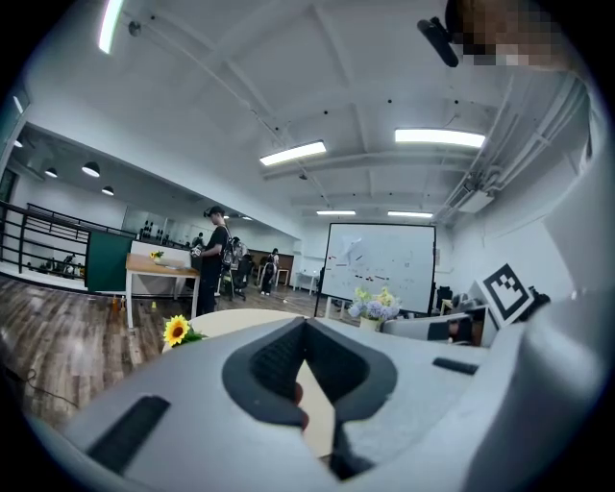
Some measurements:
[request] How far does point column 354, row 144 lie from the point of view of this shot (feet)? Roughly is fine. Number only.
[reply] 8
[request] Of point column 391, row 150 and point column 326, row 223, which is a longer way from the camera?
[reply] point column 326, row 223
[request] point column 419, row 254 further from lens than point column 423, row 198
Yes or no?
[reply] no
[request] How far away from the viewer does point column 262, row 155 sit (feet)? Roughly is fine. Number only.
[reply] 10
